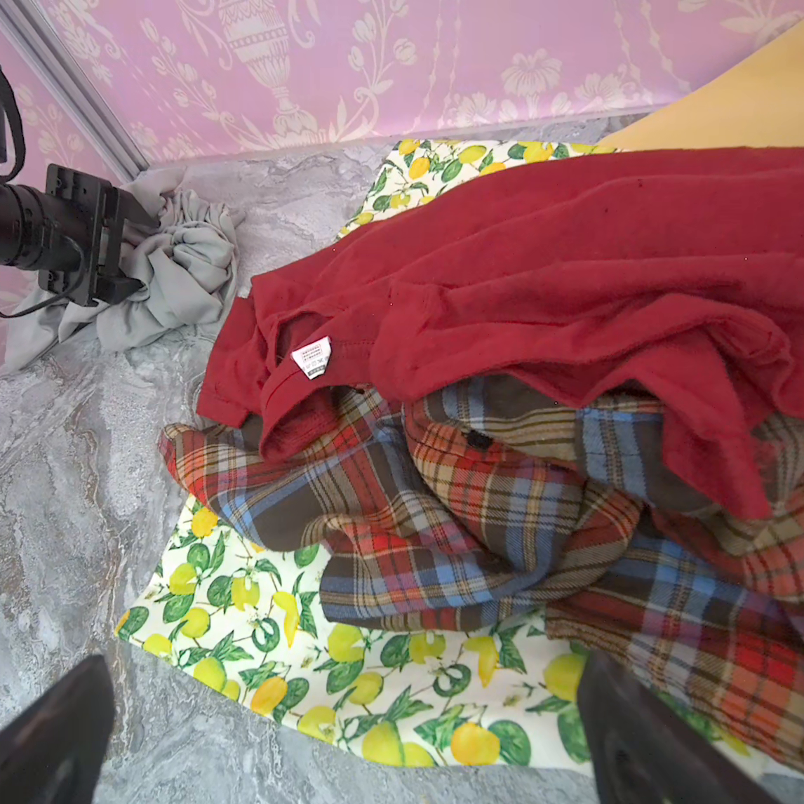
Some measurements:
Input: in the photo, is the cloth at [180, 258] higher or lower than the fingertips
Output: Higher.
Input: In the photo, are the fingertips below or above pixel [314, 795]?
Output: Above.
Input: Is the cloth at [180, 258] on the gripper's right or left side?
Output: left
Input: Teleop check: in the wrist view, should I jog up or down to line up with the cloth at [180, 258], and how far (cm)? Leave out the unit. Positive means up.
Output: +0.4
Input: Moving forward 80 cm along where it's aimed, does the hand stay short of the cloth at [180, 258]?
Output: No.
